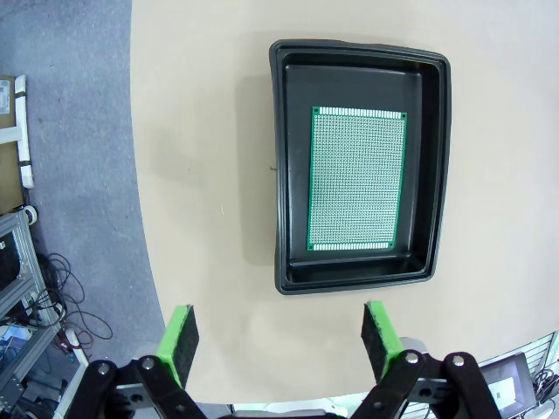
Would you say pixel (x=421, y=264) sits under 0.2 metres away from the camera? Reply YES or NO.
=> NO
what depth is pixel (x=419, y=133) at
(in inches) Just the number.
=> 9.5
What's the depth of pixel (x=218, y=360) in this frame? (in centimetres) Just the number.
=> 30.4
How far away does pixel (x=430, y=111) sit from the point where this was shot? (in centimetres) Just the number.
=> 22.6
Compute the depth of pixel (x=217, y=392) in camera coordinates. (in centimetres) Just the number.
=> 32.0
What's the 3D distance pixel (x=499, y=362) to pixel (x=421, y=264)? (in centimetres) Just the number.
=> 56.4
